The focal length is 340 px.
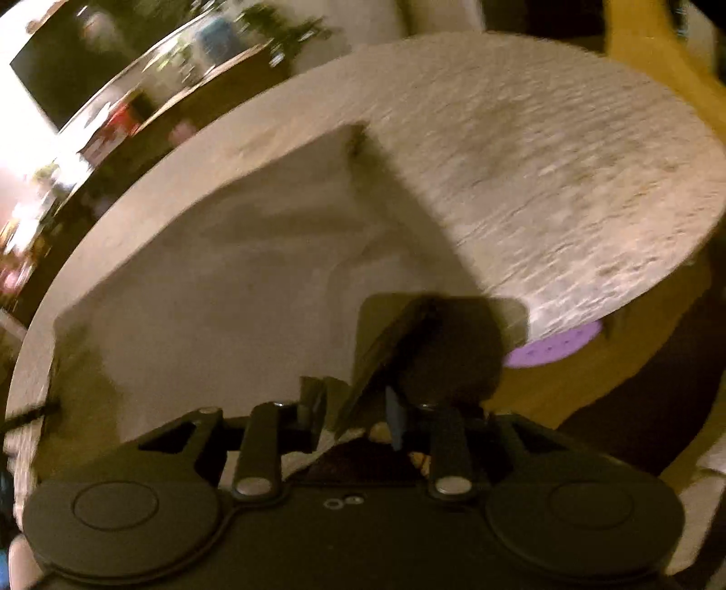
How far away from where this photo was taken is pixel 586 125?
22.7cm

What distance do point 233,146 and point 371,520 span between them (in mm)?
551

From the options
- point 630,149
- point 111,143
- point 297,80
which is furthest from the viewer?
point 111,143

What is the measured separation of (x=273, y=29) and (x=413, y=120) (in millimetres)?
1611

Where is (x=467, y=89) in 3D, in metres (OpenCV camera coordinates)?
(0.124, -0.264, 0.323)

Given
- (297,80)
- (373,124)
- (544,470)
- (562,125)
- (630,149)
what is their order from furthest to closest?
(297,80) → (373,124) → (562,125) → (630,149) → (544,470)

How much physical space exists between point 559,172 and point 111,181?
7.155 ft

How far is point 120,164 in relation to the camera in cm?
151.4

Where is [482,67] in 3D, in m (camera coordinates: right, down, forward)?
(0.163, -0.334, 0.352)

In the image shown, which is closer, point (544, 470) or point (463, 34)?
point (544, 470)

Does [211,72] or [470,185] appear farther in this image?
[211,72]

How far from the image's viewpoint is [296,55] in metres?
1.25

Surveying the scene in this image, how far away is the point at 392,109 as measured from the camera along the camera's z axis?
344mm

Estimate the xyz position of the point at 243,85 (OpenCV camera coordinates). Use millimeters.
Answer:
(-565, -1091, 1287)

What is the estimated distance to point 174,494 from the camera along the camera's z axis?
0.166ft

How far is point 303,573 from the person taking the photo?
0.126 ft

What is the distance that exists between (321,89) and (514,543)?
0.61m

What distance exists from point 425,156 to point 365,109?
0.535 feet

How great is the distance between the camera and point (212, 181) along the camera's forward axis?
0.41 meters

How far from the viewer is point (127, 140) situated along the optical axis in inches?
48.16

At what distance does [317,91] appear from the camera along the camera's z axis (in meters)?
0.48

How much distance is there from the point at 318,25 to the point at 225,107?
615mm

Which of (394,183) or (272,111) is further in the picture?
(272,111)
